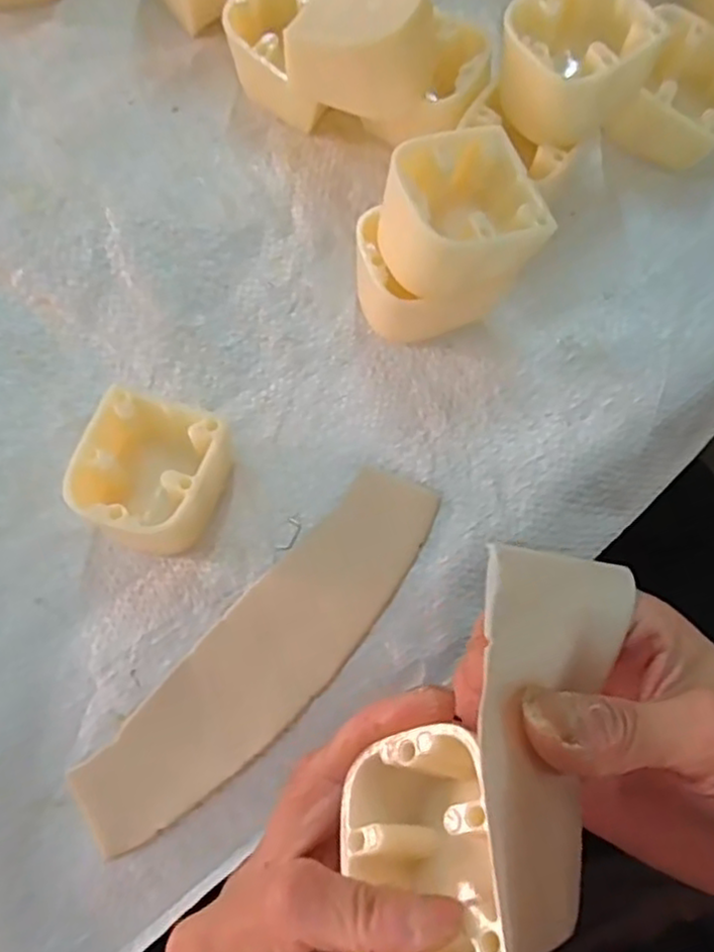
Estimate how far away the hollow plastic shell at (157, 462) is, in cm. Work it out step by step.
Opposite edges: (198, 409), (129, 548)
Physical size ≈ 6.3 cm
Size in pixels = sqrt((198 - 129)^2 + (548 - 409)^2) = 155 px
Focal length ≈ 700 px
Depth = focal length * physical size / size in pixels = 700 * 6.3 / 155 = 28.5 cm
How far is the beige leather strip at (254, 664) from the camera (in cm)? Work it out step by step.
Opposite edges: (431, 492), (94, 839)
Physical size ≈ 19.6 cm
Size in pixels = sqrt((431 - 94)^2 + (839 - 492)^2) = 484 px
Depth = focal length * physical size / size in pixels = 700 * 19.6 / 484 = 28.3 cm
